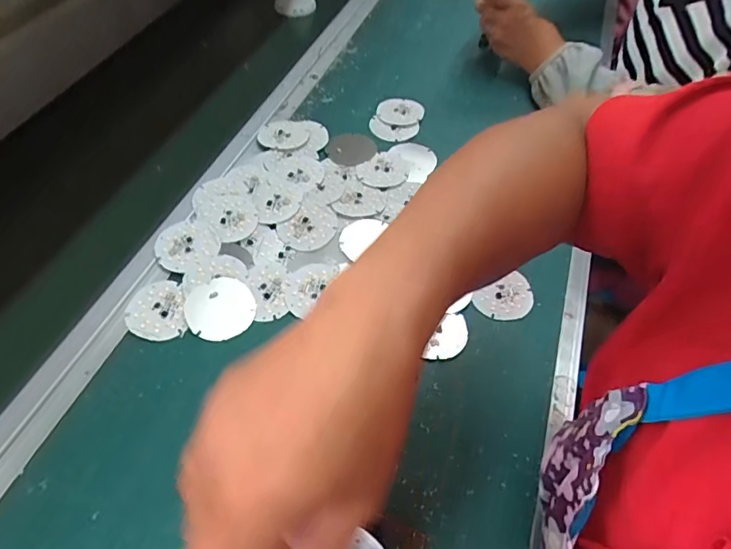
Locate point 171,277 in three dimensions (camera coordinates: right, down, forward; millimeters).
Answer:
(-184, 3, 470)

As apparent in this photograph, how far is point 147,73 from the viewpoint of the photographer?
789 millimetres

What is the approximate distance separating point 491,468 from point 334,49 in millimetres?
624

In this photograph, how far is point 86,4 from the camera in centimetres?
66.8

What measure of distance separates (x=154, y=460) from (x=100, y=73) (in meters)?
0.666

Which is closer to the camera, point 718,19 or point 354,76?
point 718,19

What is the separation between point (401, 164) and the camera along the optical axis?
0.583 m

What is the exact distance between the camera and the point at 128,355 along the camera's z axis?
1.382 ft

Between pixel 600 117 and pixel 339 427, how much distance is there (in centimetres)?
19.6

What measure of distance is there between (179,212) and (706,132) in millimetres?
456

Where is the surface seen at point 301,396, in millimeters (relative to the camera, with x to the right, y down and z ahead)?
(-21, 41, 167)

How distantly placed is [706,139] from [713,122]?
0.010 metres

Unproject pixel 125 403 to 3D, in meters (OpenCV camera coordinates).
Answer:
(-0.192, 0.104, 0.397)

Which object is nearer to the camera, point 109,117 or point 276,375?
point 276,375

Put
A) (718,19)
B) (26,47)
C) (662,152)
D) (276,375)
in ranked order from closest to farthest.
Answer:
(276,375)
(662,152)
(718,19)
(26,47)

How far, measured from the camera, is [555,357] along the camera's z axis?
0.449m

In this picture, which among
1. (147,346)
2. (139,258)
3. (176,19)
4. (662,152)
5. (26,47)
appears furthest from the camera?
(176,19)

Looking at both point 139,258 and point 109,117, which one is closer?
point 139,258

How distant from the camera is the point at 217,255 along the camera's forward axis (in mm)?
482

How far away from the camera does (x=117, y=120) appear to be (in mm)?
837

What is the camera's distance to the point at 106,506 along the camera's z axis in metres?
0.355

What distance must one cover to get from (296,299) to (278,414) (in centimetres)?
29.8

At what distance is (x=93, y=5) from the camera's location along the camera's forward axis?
674 millimetres
